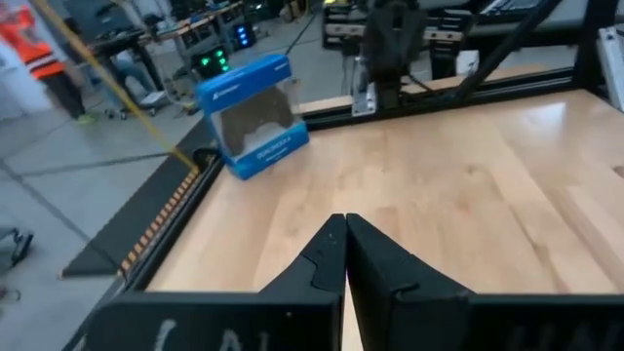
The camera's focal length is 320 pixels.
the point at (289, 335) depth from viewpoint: 1.4 inches.
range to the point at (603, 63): 21.2 inches.
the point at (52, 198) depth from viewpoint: 108.3 inches.
